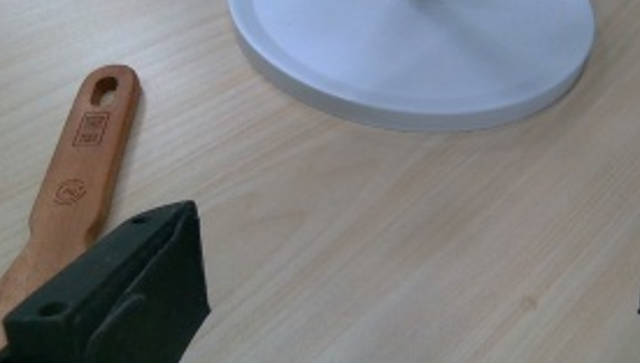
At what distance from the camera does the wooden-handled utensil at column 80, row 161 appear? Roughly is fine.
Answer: Around 0.21 meters
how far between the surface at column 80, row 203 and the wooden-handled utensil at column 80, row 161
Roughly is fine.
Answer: Around 0.02 meters
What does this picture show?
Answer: A brown wooden handle with a hole in its end and the edge of a round, pale disc-shaped object rest on a light wood-grain surface, with a dark gripper part in the lower left.
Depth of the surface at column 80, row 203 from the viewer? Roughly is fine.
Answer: Around 0.20 meters
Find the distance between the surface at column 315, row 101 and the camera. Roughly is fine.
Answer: Around 0.24 meters
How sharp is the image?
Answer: Somewhat soft and blurry
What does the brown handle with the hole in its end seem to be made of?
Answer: It seems to be made of wood.
